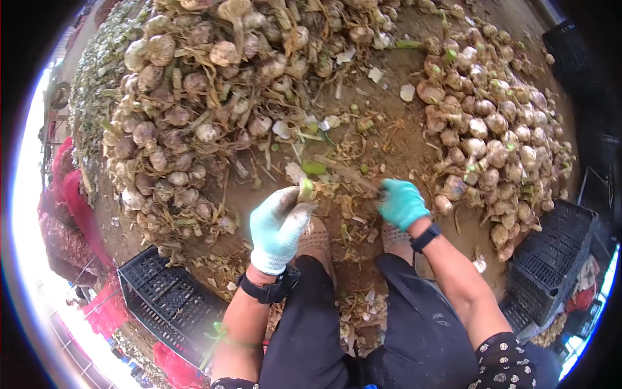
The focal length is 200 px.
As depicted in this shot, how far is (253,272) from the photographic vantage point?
0.790 ft

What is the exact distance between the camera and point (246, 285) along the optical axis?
0.795ft

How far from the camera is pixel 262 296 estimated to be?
0.240 meters

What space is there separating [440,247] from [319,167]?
0.293 m

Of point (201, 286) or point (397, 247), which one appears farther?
point (201, 286)

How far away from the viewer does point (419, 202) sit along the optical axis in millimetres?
310

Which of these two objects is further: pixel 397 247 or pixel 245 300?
pixel 397 247

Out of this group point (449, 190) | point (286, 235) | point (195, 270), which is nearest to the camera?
point (286, 235)

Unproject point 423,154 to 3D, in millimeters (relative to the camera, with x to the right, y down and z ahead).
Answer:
(239, -95, 421)

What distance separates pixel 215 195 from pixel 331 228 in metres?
0.316

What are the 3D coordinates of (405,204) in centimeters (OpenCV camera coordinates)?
(13.6, 1.7, 30.7)

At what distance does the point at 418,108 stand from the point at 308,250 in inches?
16.20

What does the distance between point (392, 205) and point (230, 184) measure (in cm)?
38.6

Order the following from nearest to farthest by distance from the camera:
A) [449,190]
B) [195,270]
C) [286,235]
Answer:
[286,235]
[449,190]
[195,270]

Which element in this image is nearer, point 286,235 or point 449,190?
point 286,235

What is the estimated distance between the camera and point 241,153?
441 mm

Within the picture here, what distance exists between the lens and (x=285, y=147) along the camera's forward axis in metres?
0.433

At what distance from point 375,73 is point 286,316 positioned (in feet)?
1.625

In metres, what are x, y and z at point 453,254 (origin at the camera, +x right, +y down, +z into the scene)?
(0.202, 0.092, 0.249)

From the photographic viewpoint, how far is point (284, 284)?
288 mm

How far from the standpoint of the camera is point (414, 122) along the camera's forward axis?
40.4 centimetres

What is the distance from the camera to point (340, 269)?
0.484 meters

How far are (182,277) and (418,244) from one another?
2.434 ft
